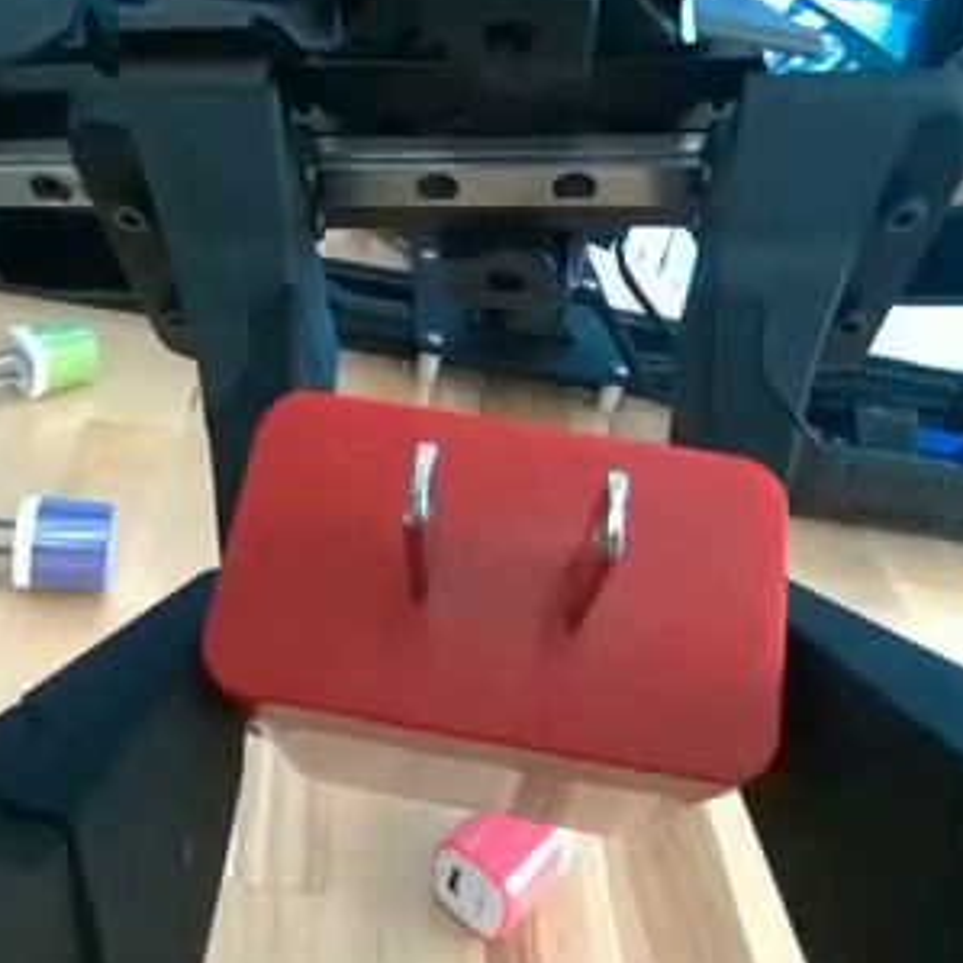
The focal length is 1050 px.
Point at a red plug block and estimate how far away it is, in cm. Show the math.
Pixel: (494, 632)
Edge pixels: (222, 576), (779, 661)
Apparent size = sqrt((779 - 222)^2 + (661 - 576)^2) = 563 px
True size ≈ 4.5 cm
Depth = focal length * true size / apparent size = 1050 * 4.5 / 563 = 8.4 cm
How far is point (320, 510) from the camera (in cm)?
8.7
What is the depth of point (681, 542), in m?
0.085
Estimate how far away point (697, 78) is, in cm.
14.7
